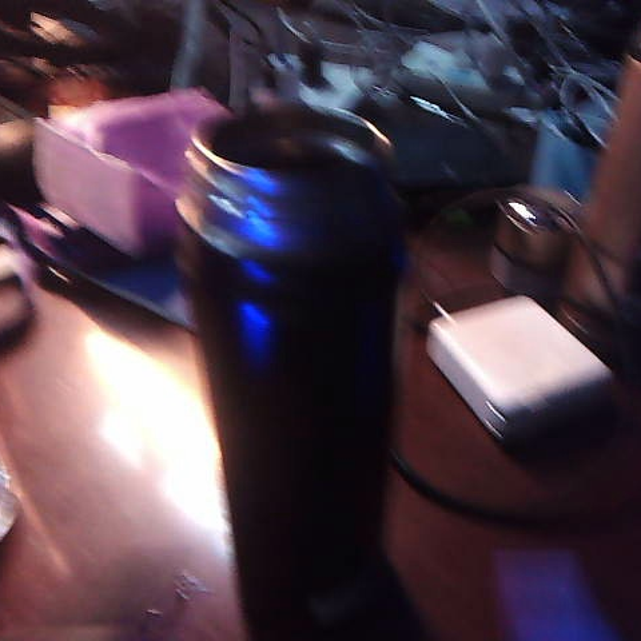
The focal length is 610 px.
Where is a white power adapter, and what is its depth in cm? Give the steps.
Position in the image: (521, 370)
Endpoints: (475, 308), (565, 420)
Span in pixels = √((565 - 475)² + (420 - 308)²) = 144 px
Actual span ≈ 8.9 cm
Distance from the camera = focal length × actual span / span in pixels = 610 × 8.9 / 144 = 37.7 cm
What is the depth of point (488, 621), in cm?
25.8
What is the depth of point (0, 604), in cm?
24.8
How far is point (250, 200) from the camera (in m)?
0.14
